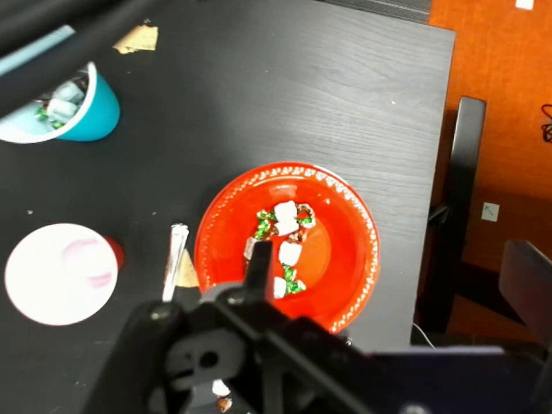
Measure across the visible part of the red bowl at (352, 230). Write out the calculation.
Physical span ≈ 17.5 cm
Edges: (204, 212), (379, 266)
Span in pixels = √((379 - 204)² + (266 - 212)²) = 183 px
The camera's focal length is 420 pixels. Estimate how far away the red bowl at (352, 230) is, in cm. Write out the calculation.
Distance = focal length · physical span / span in pixels = 420 · 17.5 / 183 = 40.2 cm
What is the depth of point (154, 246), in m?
0.43
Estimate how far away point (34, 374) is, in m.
0.42
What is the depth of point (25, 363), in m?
0.42
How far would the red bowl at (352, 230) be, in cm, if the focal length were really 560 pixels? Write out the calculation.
Distance = focal length · physical span / span in pixels = 560 · 17.5 / 183 = 53.6 cm
